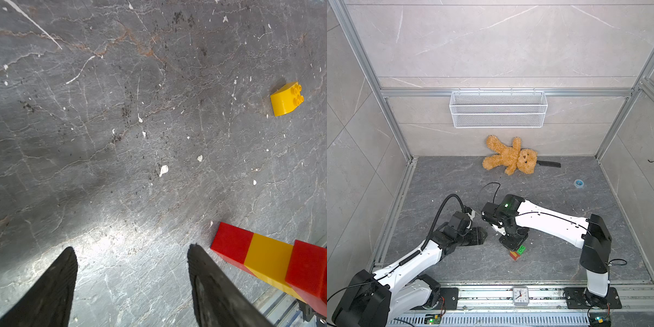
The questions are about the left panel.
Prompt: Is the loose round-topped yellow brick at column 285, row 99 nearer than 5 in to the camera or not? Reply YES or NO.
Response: NO

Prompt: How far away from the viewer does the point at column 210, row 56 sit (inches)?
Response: The point at column 210, row 56 sits about 8.6 in away.

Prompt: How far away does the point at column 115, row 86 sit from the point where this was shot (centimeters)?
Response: 14.5 cm from the camera.

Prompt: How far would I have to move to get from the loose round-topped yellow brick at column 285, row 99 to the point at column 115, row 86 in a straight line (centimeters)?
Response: The distance is about 26.5 cm.

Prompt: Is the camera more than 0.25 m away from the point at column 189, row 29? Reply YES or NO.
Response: NO

